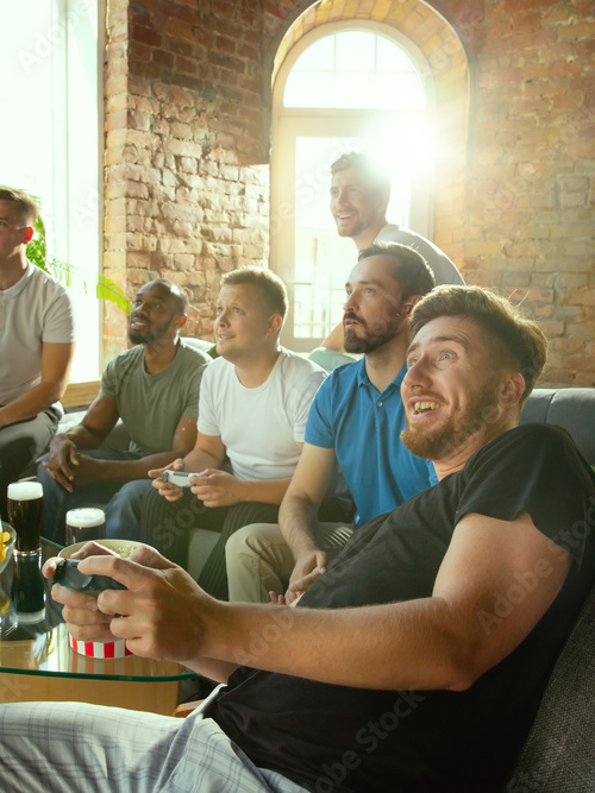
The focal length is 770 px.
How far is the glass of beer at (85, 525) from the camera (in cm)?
152.0
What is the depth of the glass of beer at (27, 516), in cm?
166.0
